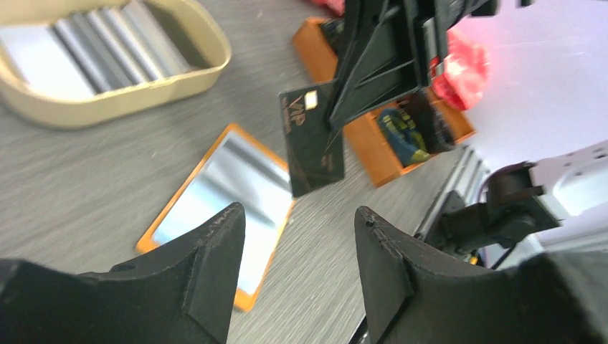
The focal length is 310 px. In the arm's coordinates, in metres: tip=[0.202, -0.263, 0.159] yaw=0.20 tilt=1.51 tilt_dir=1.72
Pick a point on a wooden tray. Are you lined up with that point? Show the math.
Wooden tray: pixel (385, 168)
Where the gripper would land if lowered straight down: (200, 283)
Gap right in the image ≈ 0.206 m
Gap up in the image ≈ 0.174 m
Image right, in the arm's axes = (cos(yaw), sin(yaw)) = (cos(0.20), sin(0.20)) = (0.980, 0.199)
Image up, in the arm's axes = (-sin(yaw), cos(yaw)) = (-0.199, 0.980)
Move = gap right · image right + gap up · image up = 0.206 · (0.980, 0.199) + 0.174 · (-0.199, 0.980) = (0.167, 0.212) m
Target = tip + move = (0.202, -0.263) + (0.167, 0.212) = (0.369, -0.051) m
Distance to move = √(0.167² + 0.212²) = 0.270 m
Lined up (within 0.02 m)? 0.270 ≥ 0.02, so no
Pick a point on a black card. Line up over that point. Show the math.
Black card: pixel (315, 147)
Where the gripper would land if lowered straight down: (200, 283)
Gap right in the image ≈ 0.037 m
Gap up in the image ≈ 0.081 m
Image right, in the arm's axes = (cos(yaw), sin(yaw)) = (cos(0.20), sin(0.20)) = (0.980, 0.199)
Image up, in the arm's axes = (-sin(yaw), cos(yaw)) = (-0.199, 0.980)
Move = gap right · image right + gap up · image up = 0.037 · (0.980, 0.199) + 0.081 · (-0.199, 0.980) = (0.020, 0.087) m
Target = tip + move = (0.202, -0.263) + (0.020, 0.087) = (0.222, -0.176) m
Distance to move = √(0.020² + 0.087²) = 0.089 m
Already lined up (within 0.02 m)? 0.089 ≥ 0.02, so no
